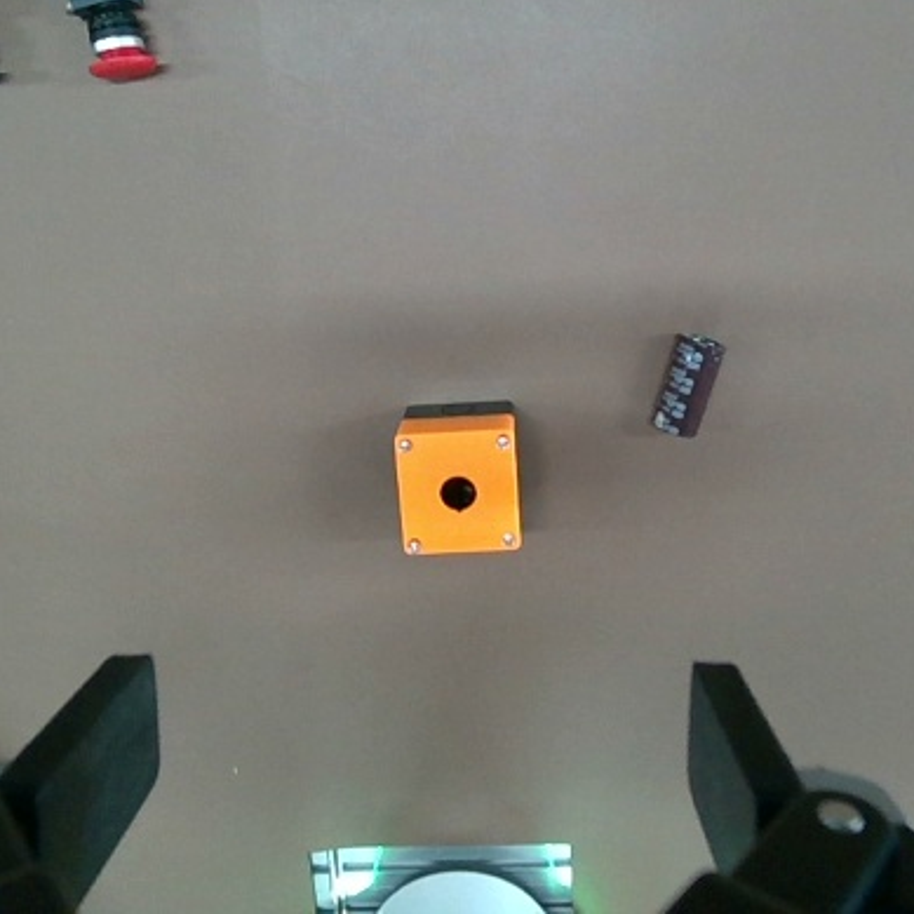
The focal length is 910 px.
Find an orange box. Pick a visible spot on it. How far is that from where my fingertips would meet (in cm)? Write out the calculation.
Where the fingertips would meet: at (432, 684), depth ≈ 16.4 cm
Orange box: at (452, 449), depth ≈ 54.6 cm
Ahead = object depth - fingertip depth = 54.6 - 16.4 = 38.2 cm
Right of the fingertips ≈ -1.3 cm
Down from the fingertips ≈ -0.2 cm
Straight-line distance = sqrt(ahead^2 + right^2 + down^2) = sqrt(38.2^2 + (-1.3)^2 + (-0.2)^2) = 38.2 cm
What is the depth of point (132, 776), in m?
0.14
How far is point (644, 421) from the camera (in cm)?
60.5
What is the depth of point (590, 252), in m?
0.58
